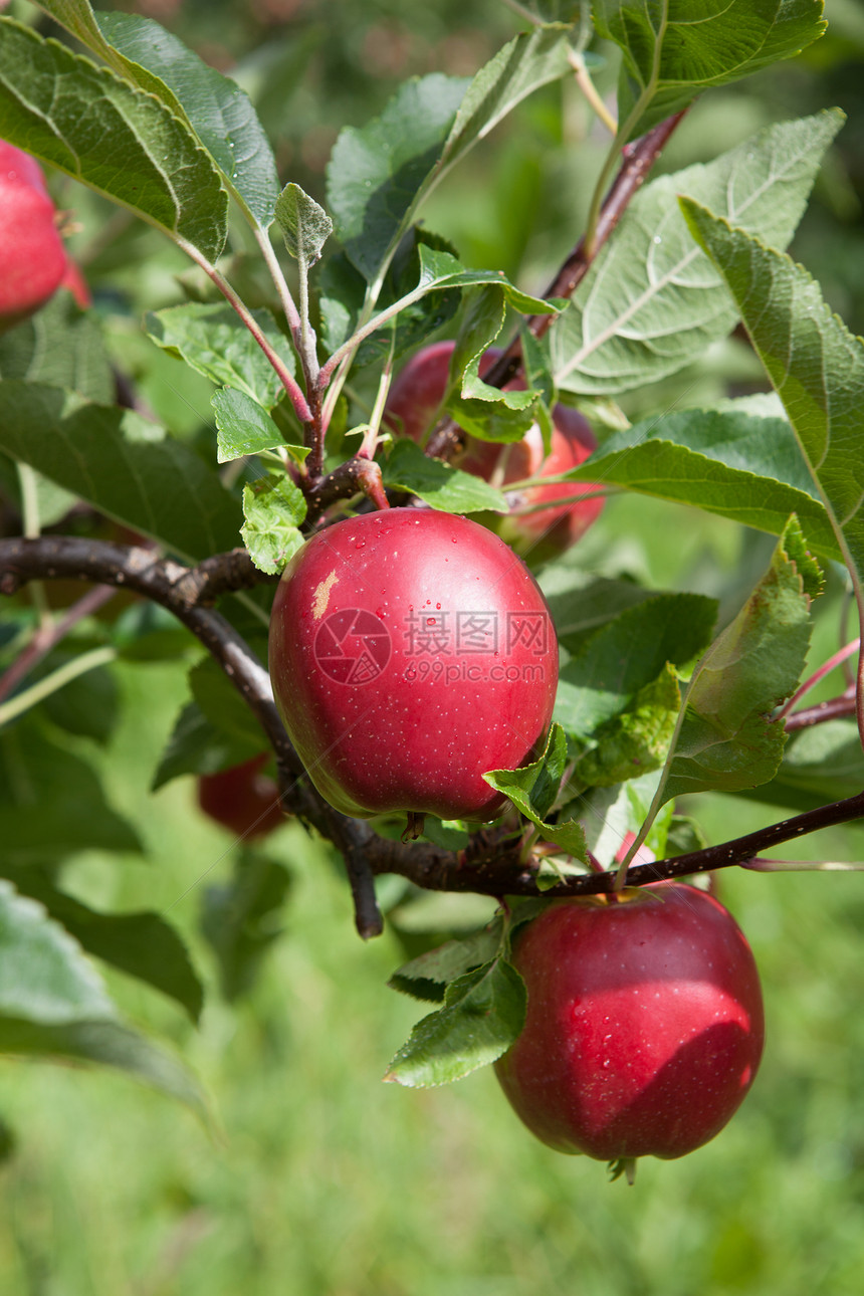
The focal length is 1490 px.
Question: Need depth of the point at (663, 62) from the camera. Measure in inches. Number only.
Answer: 14.2

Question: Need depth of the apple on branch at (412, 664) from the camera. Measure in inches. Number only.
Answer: 12.5

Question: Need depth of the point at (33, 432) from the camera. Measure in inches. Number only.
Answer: 16.2

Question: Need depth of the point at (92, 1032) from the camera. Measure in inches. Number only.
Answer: 12.5

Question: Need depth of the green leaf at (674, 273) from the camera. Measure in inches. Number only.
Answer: 17.0

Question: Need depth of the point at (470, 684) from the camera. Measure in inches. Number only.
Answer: 12.6

